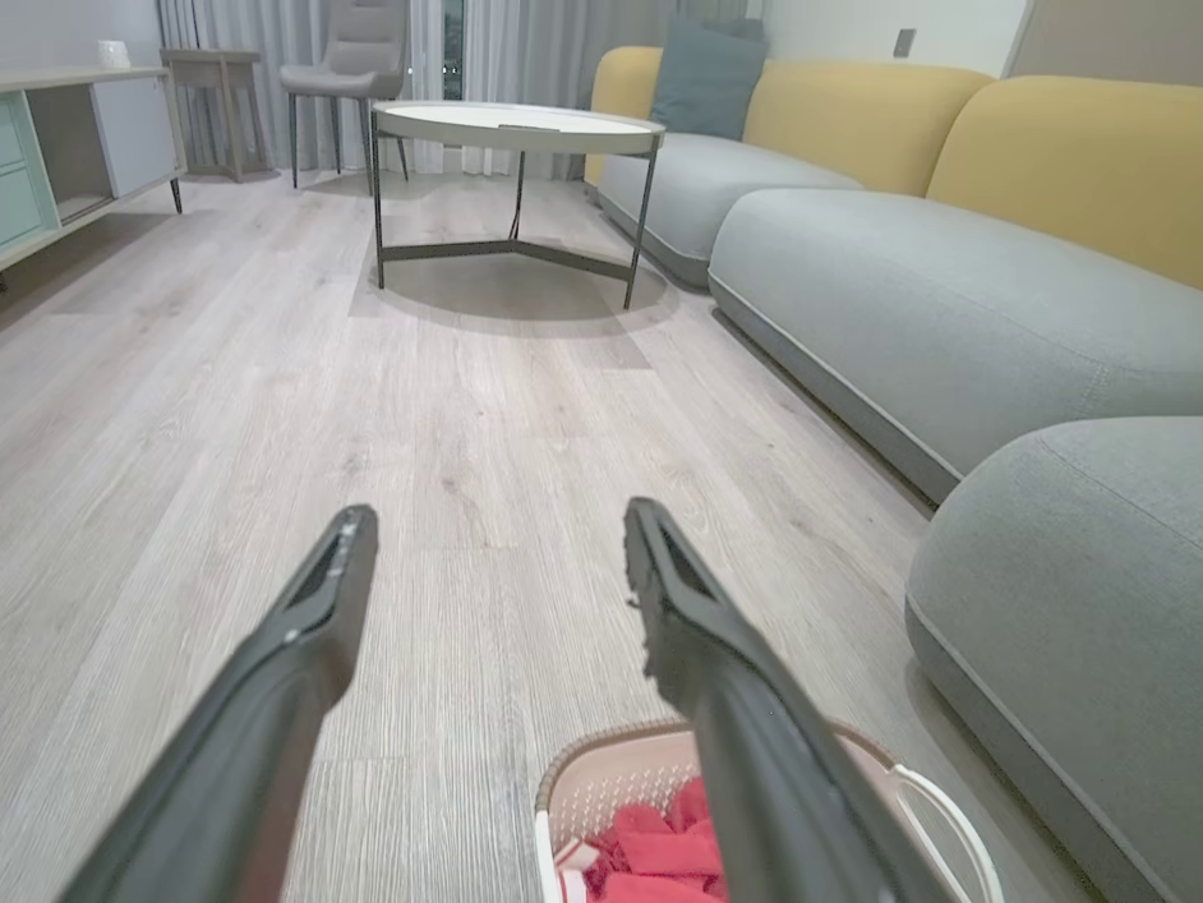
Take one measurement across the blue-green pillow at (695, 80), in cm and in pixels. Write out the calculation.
True size ~ 43.2 cm
Edge pixels: (659, 69), (750, 97)
Apparent size = sqrt((750 - 659)**2 + (97 - 69)**2) = 95 px
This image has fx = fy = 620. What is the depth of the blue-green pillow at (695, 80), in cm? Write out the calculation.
Depth = focal length * true size / apparent size = 620 * 43.2 / 95 = 281.9 cm
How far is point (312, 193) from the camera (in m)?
2.90
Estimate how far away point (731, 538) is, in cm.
94.6
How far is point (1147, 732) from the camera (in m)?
0.45
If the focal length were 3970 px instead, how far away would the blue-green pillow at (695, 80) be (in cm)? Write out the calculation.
Depth = focal length * true size / apparent size = 3970 * 43.2 / 95 = 1805.3 cm
